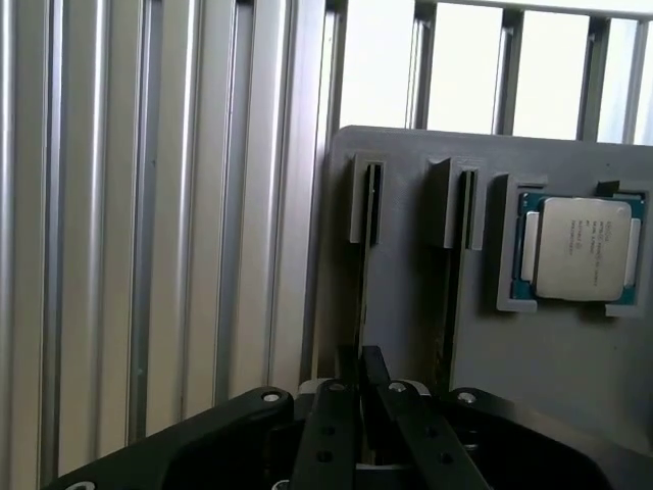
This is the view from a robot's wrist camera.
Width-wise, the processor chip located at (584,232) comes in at 4cm.
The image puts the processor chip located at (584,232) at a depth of 16cm.
